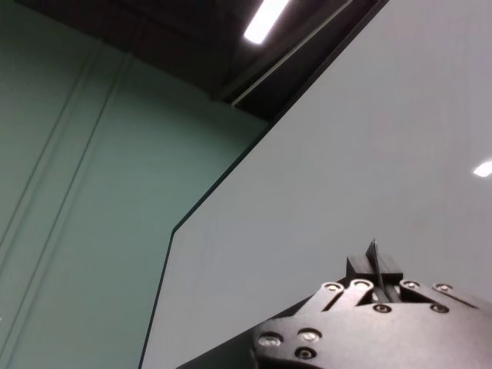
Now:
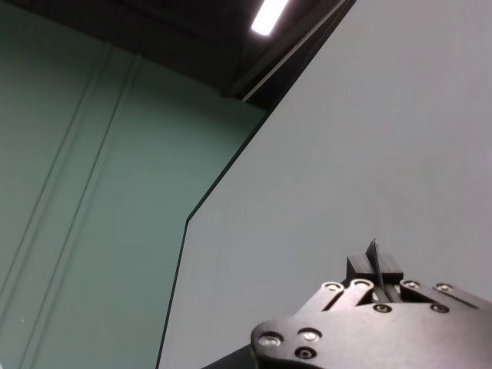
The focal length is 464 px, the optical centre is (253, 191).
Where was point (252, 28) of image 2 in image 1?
[245, 34]
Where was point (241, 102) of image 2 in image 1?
[230, 106]
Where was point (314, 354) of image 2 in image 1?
on the gripper
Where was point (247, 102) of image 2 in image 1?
[236, 107]
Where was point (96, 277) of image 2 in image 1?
[76, 278]
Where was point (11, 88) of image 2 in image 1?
out of view
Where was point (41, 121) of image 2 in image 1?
[28, 117]
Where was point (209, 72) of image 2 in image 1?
[199, 75]
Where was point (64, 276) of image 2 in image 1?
[44, 276]
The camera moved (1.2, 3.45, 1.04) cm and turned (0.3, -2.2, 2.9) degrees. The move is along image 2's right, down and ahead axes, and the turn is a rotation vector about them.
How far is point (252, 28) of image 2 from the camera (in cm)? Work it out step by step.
In image 1: (245, 34)
Lens distortion: small
Without the rotation = (245, 34) rotated by (-0.3, 2.2, -2.9) degrees = (255, 37)
Disparity in y = 37 - 28 = 9 px, too small to triangulate
Depth by eye: about 190.2 cm
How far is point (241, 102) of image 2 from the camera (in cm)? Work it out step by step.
In image 1: (230, 106)
Lens distortion: small
Without the rotation = (230, 106) rotated by (-0.3, 2.2, -2.9) degrees = (244, 109)
Disparity in y = 109 - 102 = 7 px, too small to triangulate
Depth by eye: about 230.6 cm
